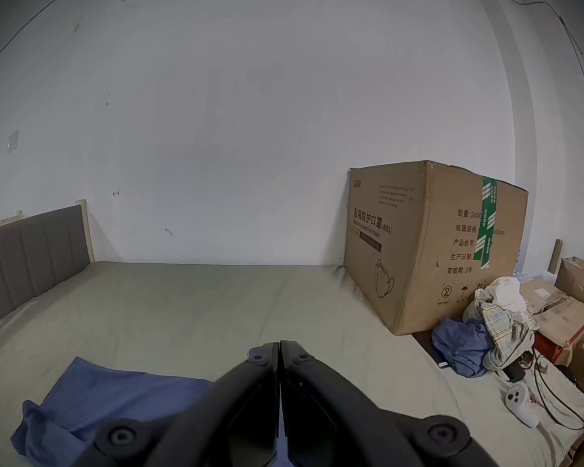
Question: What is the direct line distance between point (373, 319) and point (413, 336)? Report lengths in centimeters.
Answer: 14.5 cm

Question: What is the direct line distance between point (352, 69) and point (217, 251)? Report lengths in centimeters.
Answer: 119.0 cm

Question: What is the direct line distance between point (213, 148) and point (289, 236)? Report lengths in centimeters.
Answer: 57.8 cm

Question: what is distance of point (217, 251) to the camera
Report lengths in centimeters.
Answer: 111.8 cm

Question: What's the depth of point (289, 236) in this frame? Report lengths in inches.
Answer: 44.6 in

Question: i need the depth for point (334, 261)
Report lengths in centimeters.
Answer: 118.4 cm

